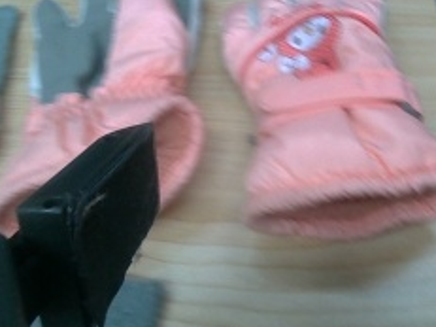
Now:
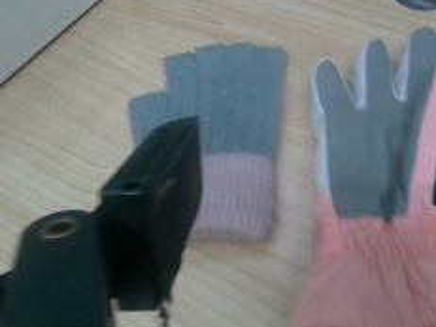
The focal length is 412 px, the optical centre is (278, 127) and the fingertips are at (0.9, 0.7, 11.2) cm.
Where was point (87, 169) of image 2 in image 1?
out of view
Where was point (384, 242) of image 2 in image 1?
[76, 109]
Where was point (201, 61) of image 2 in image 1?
out of view
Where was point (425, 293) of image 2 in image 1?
[96, 126]
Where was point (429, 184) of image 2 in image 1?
[124, 58]
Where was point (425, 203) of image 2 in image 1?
[120, 71]
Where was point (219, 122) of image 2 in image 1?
out of view
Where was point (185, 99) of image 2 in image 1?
out of view
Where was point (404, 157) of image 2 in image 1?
[106, 48]
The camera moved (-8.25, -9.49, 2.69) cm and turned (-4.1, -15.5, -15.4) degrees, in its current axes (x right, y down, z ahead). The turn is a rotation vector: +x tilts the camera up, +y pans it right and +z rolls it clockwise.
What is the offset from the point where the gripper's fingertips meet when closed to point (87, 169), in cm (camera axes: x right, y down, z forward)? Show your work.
Match in image 1: out of view, so can't triangulate
Depth ≈ 27.0 cm
Right of the camera = (x - centre x) · depth / focal length = (87 - 278) · 27.0 / 412 = -12.5 cm
Down from the camera = (y - centre y) · depth / focal length = (169 - 127) · 27.0 / 412 = 2.8 cm
Offset = (right, down, depth) - fingertips = (-12.5, 2.8, 27.0) - (0.9, 0.7, 11.2) = (-13.4, 2.1, 15.8) cm
Would closing now pinch that exact spot? no
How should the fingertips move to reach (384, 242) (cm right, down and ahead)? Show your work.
Match in image 1: (76, 109)
Lens distortion: small
With the camera's turn undone = (76, 109) rotated by (4.1, 15.5, 15.4) degrees = (213, 47)
Disparity in y = 47 - 242 = -195 px
Pixels from centre = 47 - 127 = -80 px
Depth = (focal length · move down - pixels from centre · move ahead) / disparity = (412 · (-9.49) - (-80) · 2.69) / (-195) = (-3909.88 - (-215.2)) / (-195) = -3694.68 / (-195) = 18.9 cm
Right of the camera = (x - centre x) · depth / focal length = (384 - 278) · 18.9 / 412 = 4.9 cm
Down from the camera = (y - centre y) · depth / focal length = (242 - 127) · 18.9 / 412 = 5.3 cm
Offset = (right, down, depth) - fingertips = (4.9, 5.3, 18.9) - (0.9, 0.7, 11.2) = (4.0, 4.6, 7.7) cm
Would closing now pinch that exact spot? no
